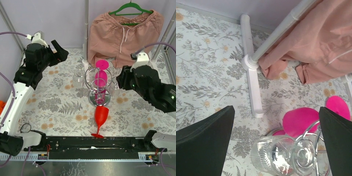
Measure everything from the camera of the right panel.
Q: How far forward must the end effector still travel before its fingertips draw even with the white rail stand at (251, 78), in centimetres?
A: 27.1 centimetres in the pointing direction.
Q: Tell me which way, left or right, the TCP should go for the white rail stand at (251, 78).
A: Left, I think.
